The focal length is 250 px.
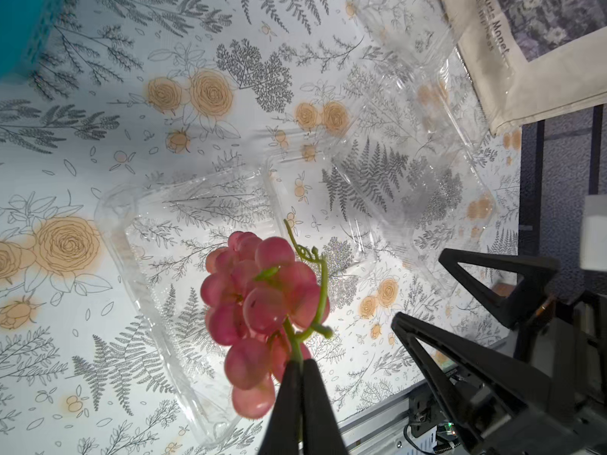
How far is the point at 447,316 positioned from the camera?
45.4 centimetres

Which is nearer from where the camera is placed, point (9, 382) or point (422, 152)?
point (9, 382)

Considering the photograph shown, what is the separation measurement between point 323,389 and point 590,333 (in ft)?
0.63

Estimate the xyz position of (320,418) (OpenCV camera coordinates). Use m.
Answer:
(0.004, 0.046, 0.067)

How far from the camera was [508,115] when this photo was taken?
0.46 meters

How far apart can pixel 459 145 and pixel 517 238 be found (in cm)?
27.4

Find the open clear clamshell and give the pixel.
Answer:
(151, 245)

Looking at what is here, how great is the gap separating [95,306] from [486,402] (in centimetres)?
28.4

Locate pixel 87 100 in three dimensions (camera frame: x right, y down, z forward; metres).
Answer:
(-0.174, -0.096, 0.200)

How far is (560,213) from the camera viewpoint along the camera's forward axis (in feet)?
1.82

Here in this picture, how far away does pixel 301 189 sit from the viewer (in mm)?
300

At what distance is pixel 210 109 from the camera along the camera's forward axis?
24.6 centimetres

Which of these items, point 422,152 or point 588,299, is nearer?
point 588,299

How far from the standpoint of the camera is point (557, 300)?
20.1 cm

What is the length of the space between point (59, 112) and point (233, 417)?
308 millimetres

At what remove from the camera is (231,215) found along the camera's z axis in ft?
0.86

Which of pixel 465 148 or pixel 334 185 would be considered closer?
pixel 334 185

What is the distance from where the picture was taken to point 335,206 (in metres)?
0.33
